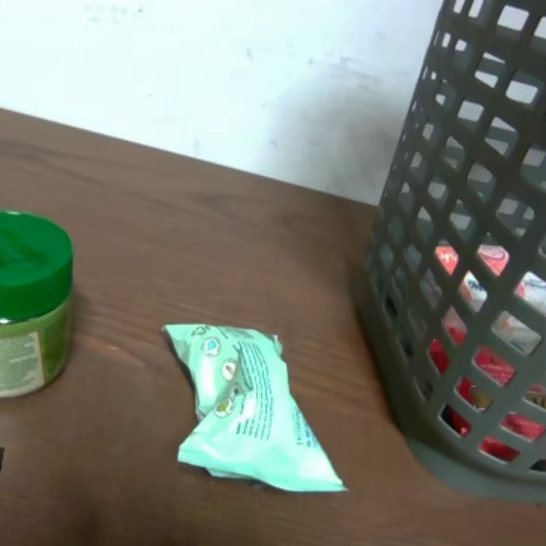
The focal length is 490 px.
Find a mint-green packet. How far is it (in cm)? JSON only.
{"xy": [251, 440], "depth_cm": 24.0}
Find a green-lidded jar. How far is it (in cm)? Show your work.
Location: (5, 249)
Endpoints: (2, 211), (2, 396)
Span in the image = 396 - 211 = 185 px
True span ~ 9.9 cm
Depth = focal length * true span / span in the image = 490 * 9.9 / 185 = 26.2 cm
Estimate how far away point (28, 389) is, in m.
0.268
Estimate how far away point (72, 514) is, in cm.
22.9
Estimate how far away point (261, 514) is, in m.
0.252
